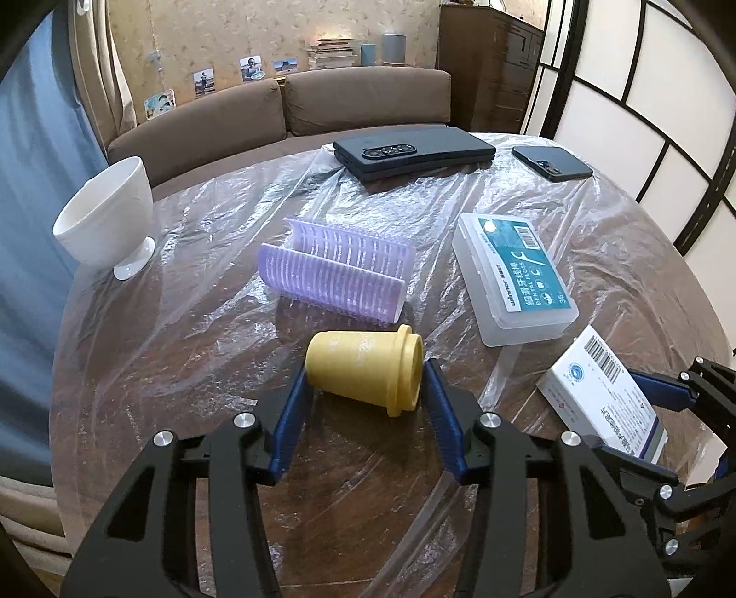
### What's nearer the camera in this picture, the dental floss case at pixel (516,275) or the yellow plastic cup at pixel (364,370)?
the yellow plastic cup

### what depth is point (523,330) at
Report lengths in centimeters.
approx. 12.5 cm

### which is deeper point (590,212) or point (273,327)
point (590,212)

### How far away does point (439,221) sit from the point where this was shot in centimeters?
approx. 19.4 cm

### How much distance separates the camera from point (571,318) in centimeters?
approx. 12.2 cm

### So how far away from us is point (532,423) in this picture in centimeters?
approx. 11.3 cm

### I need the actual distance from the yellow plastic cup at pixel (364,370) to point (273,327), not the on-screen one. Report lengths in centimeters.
approx. 6.5 cm

